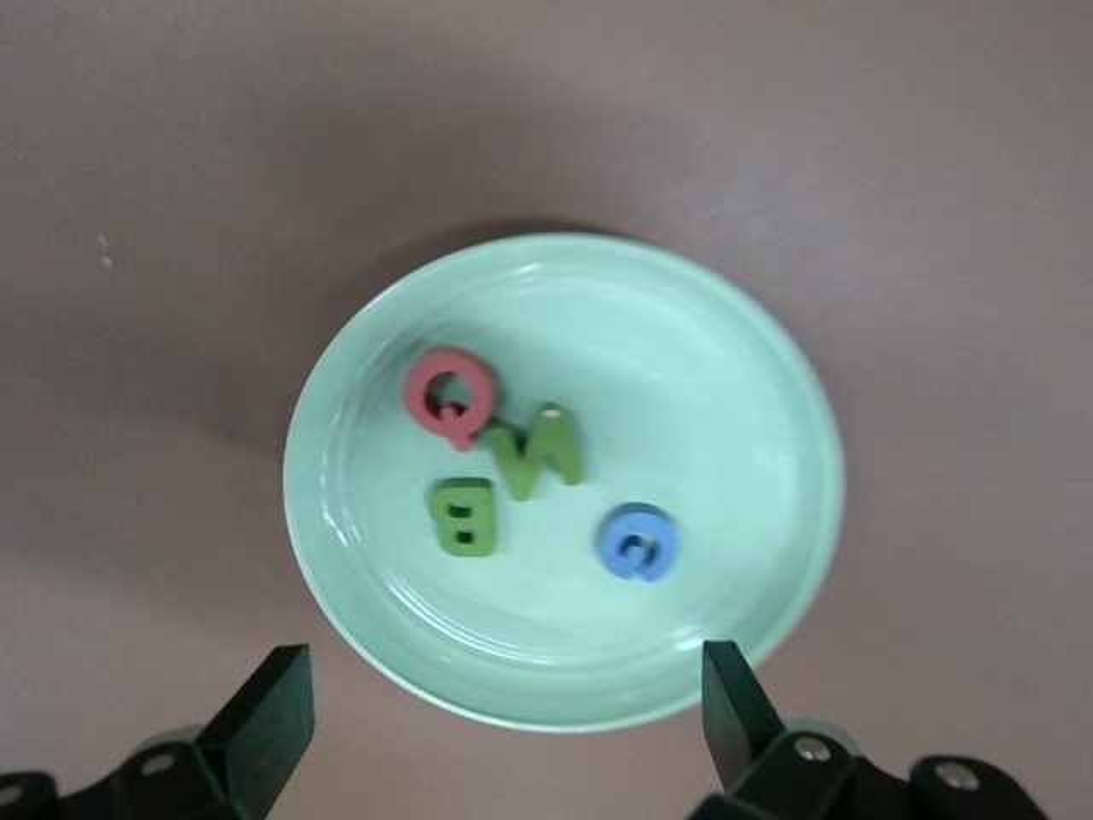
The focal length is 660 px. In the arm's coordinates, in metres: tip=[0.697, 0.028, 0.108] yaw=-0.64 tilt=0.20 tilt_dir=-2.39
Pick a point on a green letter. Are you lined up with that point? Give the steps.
Green letter: at (552, 443)
Spot straight below the gripper: (528, 493)
Gap right in the picture ≈ 0.010 m
Gap up in the picture ≈ 0.020 m
Picture right, in the arm's axes = (cos(yaw), sin(yaw)) = (cos(-0.64), sin(-0.64)) = (0.802, -0.597)
Picture up, in the arm's axes = (-sin(yaw), cos(yaw)) = (0.597, 0.802)
Move = gap right * picture right + gap up * picture up = 0.010 * (0.802, -0.597) + 0.020 * (0.597, 0.802) = (0.020, 0.010) m
Target = tip + move = (0.697, 0.028) + (0.020, 0.010) = (0.717, 0.038) m
Distance to move = sqrt(0.020^2 + 0.010^2) = 0.022 m
Lined up (within 0.02 m)? 0.022 >= 0.02, so no
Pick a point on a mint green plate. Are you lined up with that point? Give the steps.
Mint green plate: at (695, 405)
Spot straight below the gripper: (528, 493)
Gap right in the picture ≈ 0.063 m
Gap up in the picture ≈ 0.033 m
Picture right, in the arm's axes = (cos(yaw), sin(yaw)) = (cos(-0.64), sin(-0.64)) = (0.802, -0.597)
Picture up, in the arm's axes = (-sin(yaw), cos(yaw)) = (0.597, 0.802)
Move = gap right * picture right + gap up * picture up = 0.063 * (0.802, -0.597) + 0.033 * (0.597, 0.802) = (0.070, -0.011) m
Target = tip + move = (0.697, 0.028) + (0.070, -0.011) = (0.767, 0.017) m
Distance to move = sqrt(0.070^2 + (-0.011)^2) = 0.071 m
Lined up (within 0.02 m)? 0.071 >= 0.02, so no
